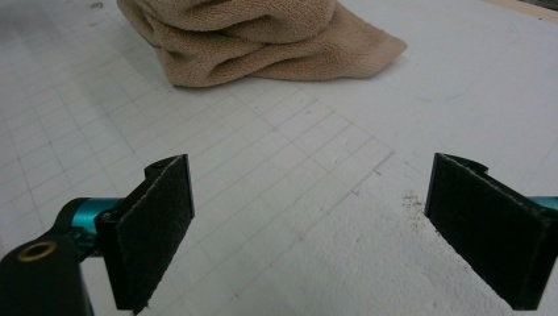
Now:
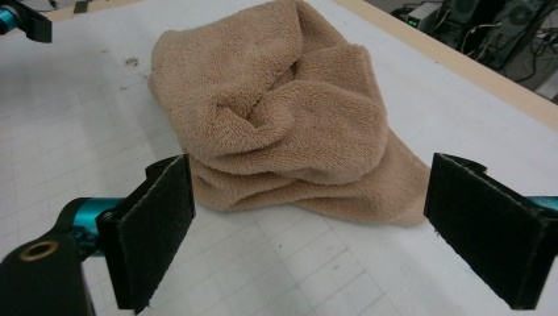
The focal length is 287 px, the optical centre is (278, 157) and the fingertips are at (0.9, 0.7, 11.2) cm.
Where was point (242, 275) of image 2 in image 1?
[225, 129]
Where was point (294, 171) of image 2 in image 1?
[257, 28]
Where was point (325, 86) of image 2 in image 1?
out of view
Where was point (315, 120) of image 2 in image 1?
out of view
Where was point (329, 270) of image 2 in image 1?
[302, 116]
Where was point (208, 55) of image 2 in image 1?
out of view
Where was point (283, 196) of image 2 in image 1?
[253, 62]
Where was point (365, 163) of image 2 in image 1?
[318, 12]
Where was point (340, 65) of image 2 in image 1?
out of view
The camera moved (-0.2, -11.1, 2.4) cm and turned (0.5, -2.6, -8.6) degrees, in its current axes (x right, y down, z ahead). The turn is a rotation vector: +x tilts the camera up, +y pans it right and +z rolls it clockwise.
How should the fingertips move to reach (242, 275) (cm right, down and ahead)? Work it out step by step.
In image 1: (225, 129)
Lens distortion: small
Corrected for the turn = (225, 129) rotated by (-0.5, 2.6, 8.6) degrees = (243, 125)
Parallax in y = 125 - 275 = -150 px
Pixels from centre = 125 - 157 = -32 px
Depth = (focal length · move down - pixels from centre · move ahead) / parallax = (287 · (-11.1) - (-32) · 2.4) / (-150) = (-3185.7 - (-76.8)) / (-150) = -3108.9 / (-150) = 20.7 cm
Right of the camera = (x - centre x) · depth / focal length = (242 - 278) · 20.7 / 287 = -2.6 cm
Down from the camera = (y - centre y) · depth / focal length = (275 - 157) · 20.7 / 287 = 8.5 cm
From the fingertips = (right, down, depth) - fingertips = (-2.6, 8.5, 20.7) - (0.9, 0.7, 11.2) = (-3.5, 7.8, 9.5) cm
Would the fingertips close on that exact spot? no
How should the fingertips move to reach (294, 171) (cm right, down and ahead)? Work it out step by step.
In image 1: (257, 28)
Lens distortion: small
Corrected for the turn = (257, 28) rotated by (-0.5, 2.6, 8.6) degrees = (289, 30)
Parallax in y = 30 - 171 = -141 px
Pixels from centre = 30 - 157 = -127 px
Depth = (focal length · move down - pixels from centre · move ahead) / parallax = (287 · (-11.1) - (-127) · 2.4) / (-141) = (-3185.7 - (-304.8)) / (-141) = -2880.9 / (-141) = 20.4 cm
Right of the camera = (x - centre x) · depth / focal length = (294 - 278) · 20.4 / 287 = 1.1 cm
Down from the camera = (y - centre y) · depth / focal length = (171 - 157) · 20.4 / 287 = 1.0 cm
From the fingertips = (right, down, depth) - fingertips = (1.1, 1.0, 20.4) - (0.9, 0.7, 11.2) = (0.2, 0.3, 9.2) cm
Would the fingertips close on that exact spot? no
